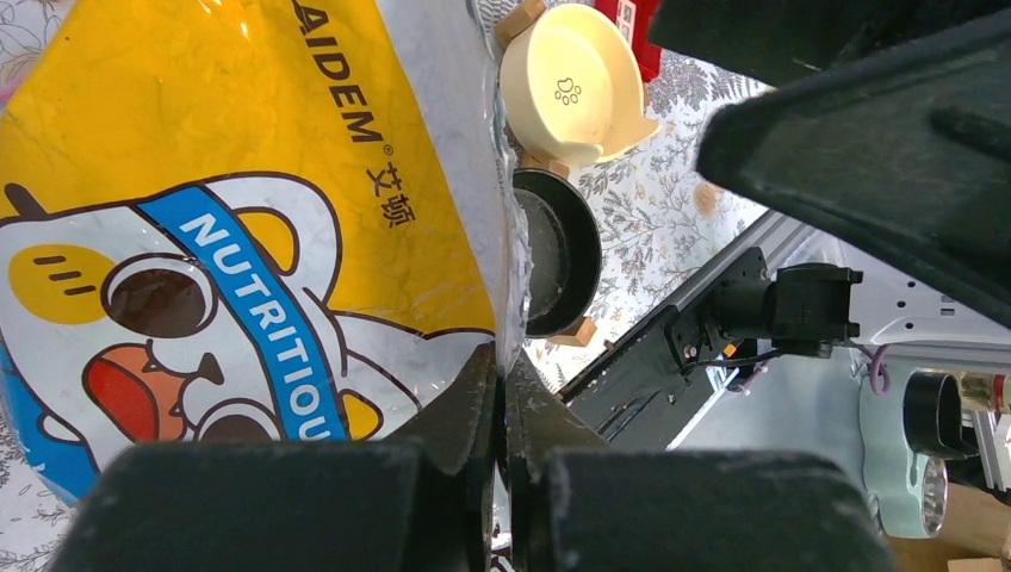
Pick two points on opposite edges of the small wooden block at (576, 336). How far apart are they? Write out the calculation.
Physical span ≈ 3.1 cm
Edge pixels: (563, 345), (595, 325)
Apparent span = sqrt((595 - 563)^2 + (345 - 325)^2) = 38 px
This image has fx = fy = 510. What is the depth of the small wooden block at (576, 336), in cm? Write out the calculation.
Depth = focal length * physical span / apparent span = 510 * 3.1 / 38 = 41.6 cm
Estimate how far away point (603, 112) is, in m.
0.458
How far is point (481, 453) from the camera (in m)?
0.077
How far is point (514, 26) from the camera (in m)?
0.409
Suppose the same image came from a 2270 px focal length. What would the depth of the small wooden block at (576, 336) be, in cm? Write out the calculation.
Depth = focal length * physical span / apparent span = 2270 * 3.1 / 38 = 185.2 cm
